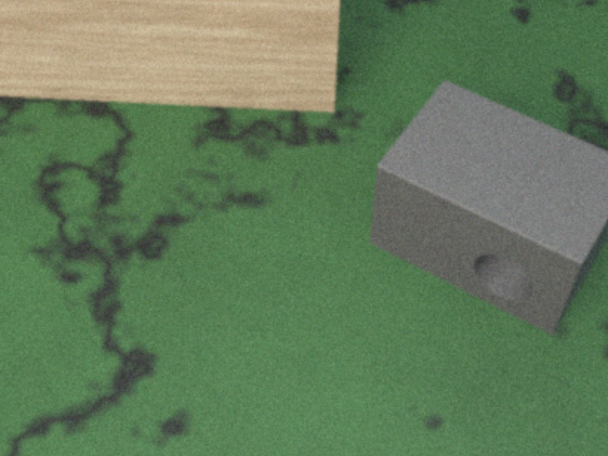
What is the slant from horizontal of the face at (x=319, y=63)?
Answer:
90°
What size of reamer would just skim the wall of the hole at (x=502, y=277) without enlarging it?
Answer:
0.9 inches
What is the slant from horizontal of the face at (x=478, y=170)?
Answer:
0°
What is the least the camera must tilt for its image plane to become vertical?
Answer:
52°
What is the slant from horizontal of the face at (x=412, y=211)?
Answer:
90°
